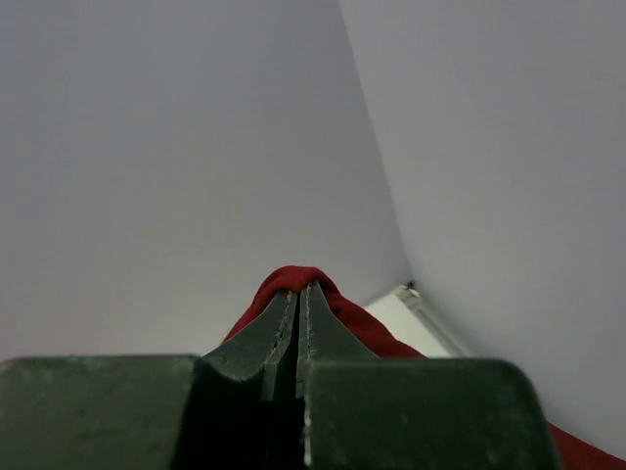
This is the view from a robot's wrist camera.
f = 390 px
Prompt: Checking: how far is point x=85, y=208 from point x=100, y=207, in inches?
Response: 0.8 in.

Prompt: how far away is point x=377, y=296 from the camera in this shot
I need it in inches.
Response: 35.1 in.

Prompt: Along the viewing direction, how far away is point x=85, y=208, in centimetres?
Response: 58.7 cm.

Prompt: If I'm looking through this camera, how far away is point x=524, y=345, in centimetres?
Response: 60.1 cm.

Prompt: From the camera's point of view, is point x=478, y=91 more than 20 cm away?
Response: Yes.

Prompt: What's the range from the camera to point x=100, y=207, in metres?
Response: 0.594 m.

